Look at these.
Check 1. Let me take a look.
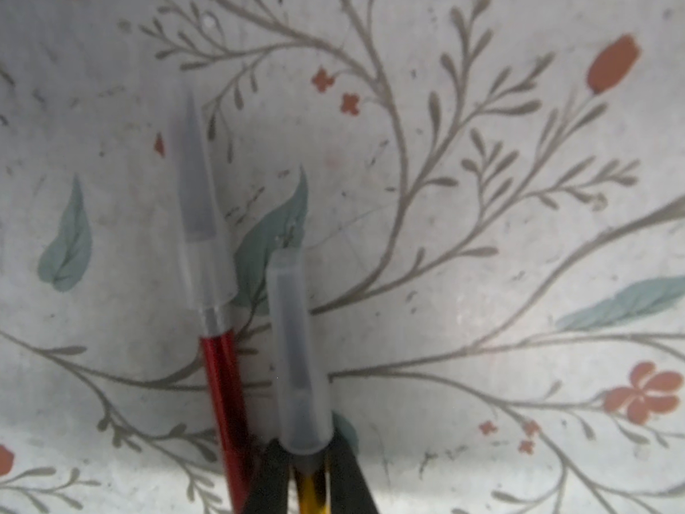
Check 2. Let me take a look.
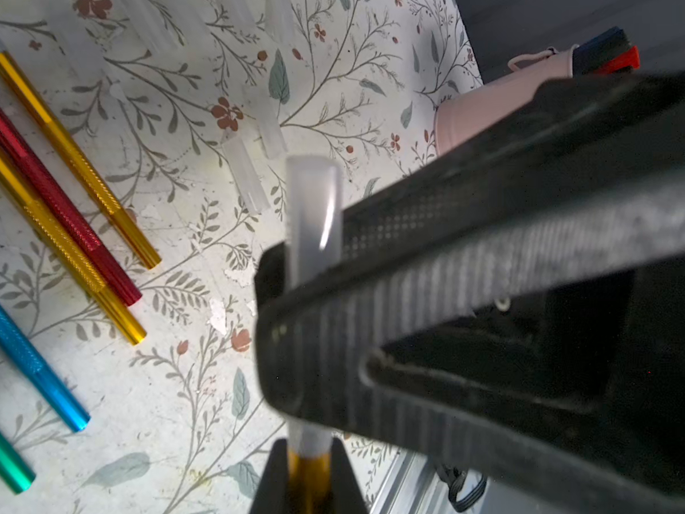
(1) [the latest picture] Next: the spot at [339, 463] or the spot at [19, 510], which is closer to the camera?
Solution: spot at [339, 463]
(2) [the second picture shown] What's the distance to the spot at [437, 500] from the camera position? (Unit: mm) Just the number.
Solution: 324
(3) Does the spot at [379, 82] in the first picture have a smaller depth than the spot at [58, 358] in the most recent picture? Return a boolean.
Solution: True
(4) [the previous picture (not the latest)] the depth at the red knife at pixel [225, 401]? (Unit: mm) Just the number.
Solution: 86
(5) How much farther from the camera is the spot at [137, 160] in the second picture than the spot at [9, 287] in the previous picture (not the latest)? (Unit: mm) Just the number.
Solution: 84
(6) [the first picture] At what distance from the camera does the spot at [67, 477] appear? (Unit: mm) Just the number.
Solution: 101
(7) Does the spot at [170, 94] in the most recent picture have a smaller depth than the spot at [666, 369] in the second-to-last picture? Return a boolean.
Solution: False
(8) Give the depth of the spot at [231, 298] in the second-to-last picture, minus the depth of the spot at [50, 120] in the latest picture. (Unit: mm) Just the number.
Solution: -53
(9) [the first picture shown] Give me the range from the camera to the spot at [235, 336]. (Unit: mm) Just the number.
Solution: 87
